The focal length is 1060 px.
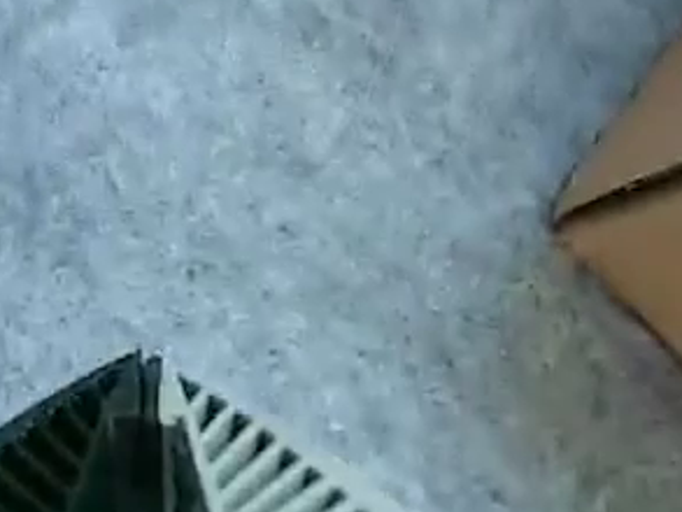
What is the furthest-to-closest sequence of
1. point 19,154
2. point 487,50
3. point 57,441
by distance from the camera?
point 487,50, point 19,154, point 57,441

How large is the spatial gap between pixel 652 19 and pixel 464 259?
6.8 cm

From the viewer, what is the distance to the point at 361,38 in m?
0.182

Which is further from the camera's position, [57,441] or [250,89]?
[250,89]

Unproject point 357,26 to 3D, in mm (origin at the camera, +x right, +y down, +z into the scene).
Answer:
(3, -39, 182)

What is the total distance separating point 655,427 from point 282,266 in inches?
2.90

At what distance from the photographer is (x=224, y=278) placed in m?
0.163

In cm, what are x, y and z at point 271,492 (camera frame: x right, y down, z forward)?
(-0.7, 2.3, 10.2)

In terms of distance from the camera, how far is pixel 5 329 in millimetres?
147

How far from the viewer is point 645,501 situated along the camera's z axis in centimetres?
19.2

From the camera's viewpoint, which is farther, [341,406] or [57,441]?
[341,406]

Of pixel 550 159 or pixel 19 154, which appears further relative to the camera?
pixel 550 159

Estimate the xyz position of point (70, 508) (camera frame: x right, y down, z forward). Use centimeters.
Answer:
(-2.6, 2.4, 10.0)

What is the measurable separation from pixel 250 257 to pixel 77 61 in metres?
0.040

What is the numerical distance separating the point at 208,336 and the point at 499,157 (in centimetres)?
6.5

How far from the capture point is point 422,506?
173 mm

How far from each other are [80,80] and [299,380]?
0.058 m

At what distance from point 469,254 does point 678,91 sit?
45mm

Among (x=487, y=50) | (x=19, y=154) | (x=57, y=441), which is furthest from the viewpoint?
(x=487, y=50)

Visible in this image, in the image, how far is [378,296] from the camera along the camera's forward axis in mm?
174

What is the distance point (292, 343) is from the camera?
0.546 feet

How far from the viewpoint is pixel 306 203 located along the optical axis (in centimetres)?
17.1

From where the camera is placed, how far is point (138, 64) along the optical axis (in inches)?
6.37
